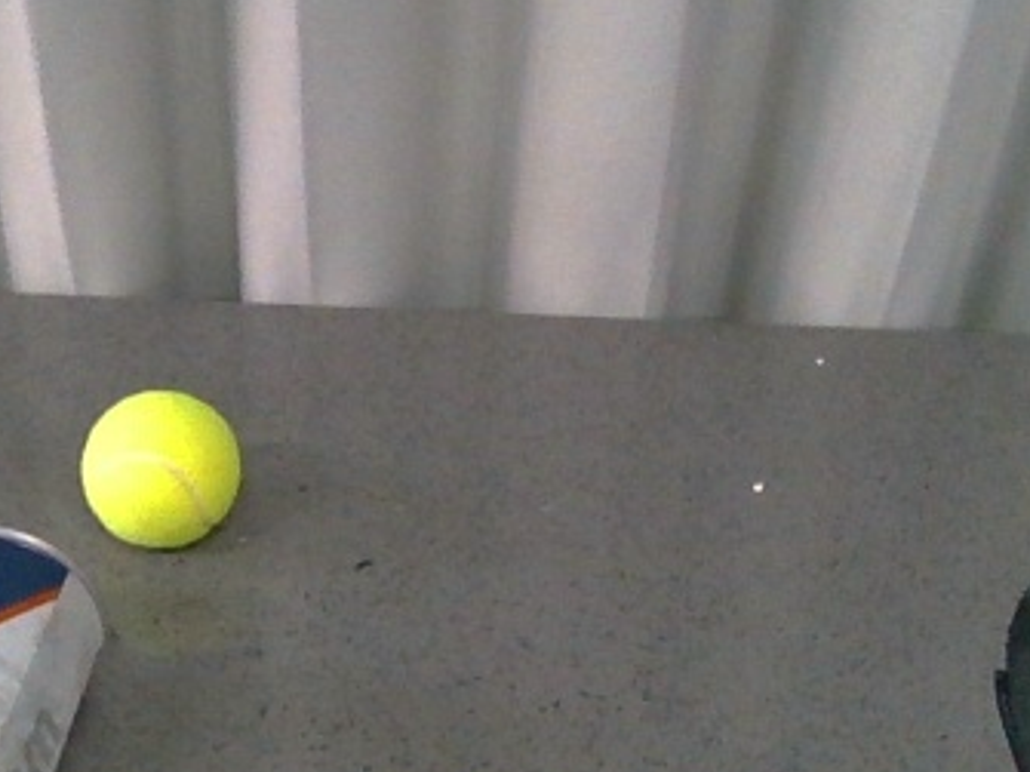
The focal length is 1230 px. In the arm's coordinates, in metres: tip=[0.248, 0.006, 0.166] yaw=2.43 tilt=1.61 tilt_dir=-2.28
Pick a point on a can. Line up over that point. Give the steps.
Can: at (7, 736)
Going straight down, the gripper lands: below the image
Error right in the image ≈ -0.128 m
Error up in the image ≈ 0.199 m
Image right, in the arm's axes = (cos(yaw), sin(yaw)) = (cos(2.43), sin(2.43)) = (-0.757, 0.653)
Image up, in the arm's axes = (-sin(yaw), cos(yaw)) = (-0.653, -0.757)
Move = error right × image right + error up × image up = -0.128 × (-0.757, 0.653) + 0.199 × (-0.653, -0.757) = (-0.033, -0.234) m
Target = tip + move = (0.248, 0.006) + (-0.033, -0.234) = (0.215, -0.228) m
Length of the move = √((-0.033)² + (-0.234)²) = 0.236 m
Lined up to begin with (within 0.02 m)? 0.236 ≥ 0.02, so no
